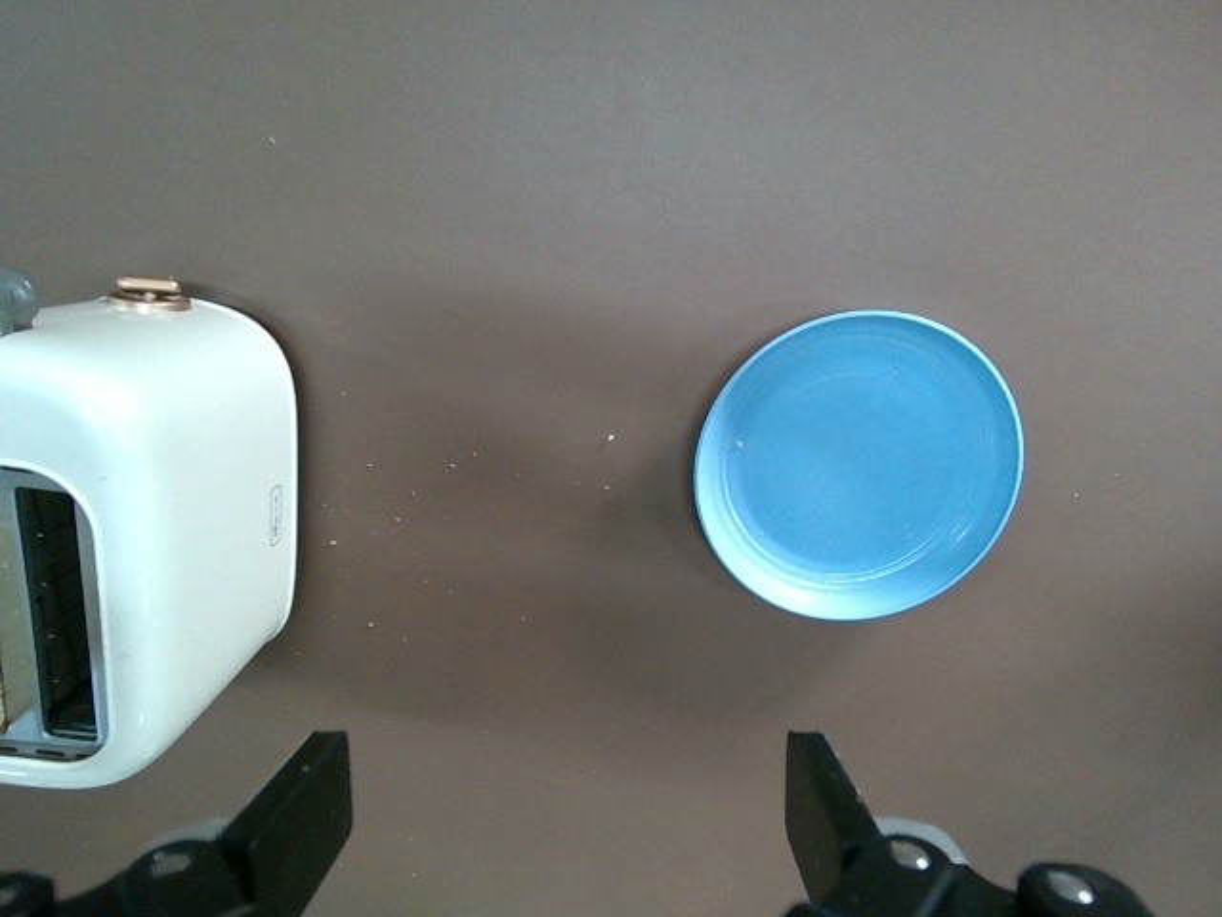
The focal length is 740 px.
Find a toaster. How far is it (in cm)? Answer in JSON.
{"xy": [153, 516], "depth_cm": 32.3}
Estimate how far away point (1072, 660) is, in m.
0.517
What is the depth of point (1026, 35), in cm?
39.7
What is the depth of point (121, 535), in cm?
31.5
